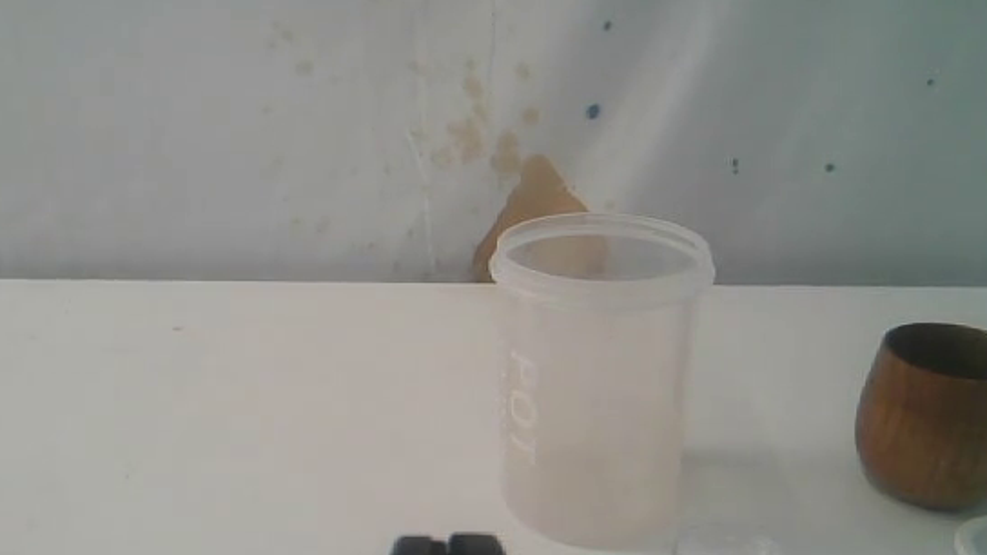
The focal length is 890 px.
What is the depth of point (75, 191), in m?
0.721
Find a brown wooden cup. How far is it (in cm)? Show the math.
Pixel: (938, 416)
Edges: (934, 323), (934, 510)
Span in pixels = 510 - 323 = 187 px
Physical span ~ 9.1 cm
Distance from the camera = focal length * physical span / span in pixels = 890 * 9.1 / 187 = 43.3 cm
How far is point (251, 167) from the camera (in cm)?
70.2
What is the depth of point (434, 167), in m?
0.693
